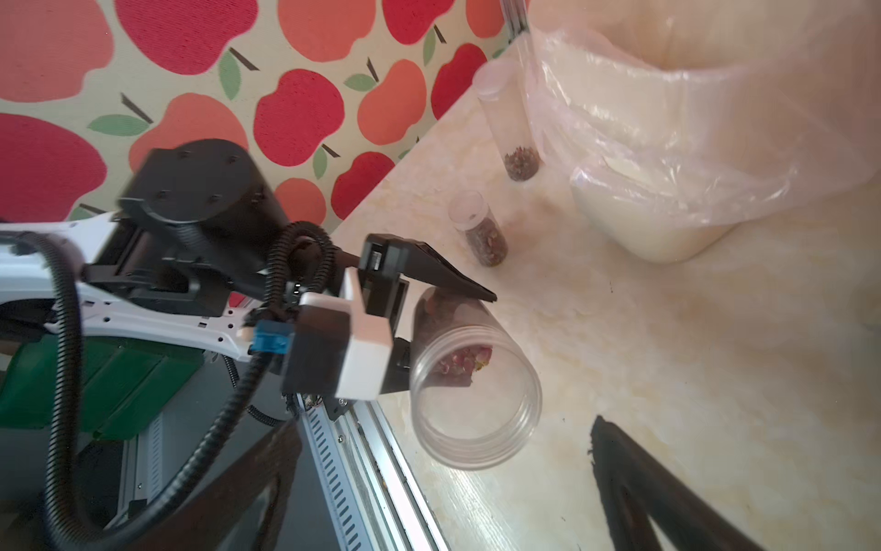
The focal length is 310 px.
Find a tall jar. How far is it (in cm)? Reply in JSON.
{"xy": [509, 130], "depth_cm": 45.6}
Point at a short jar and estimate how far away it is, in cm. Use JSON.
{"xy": [480, 229], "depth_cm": 41.9}
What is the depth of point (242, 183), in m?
0.16
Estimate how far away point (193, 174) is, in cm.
16.3
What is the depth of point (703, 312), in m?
0.35
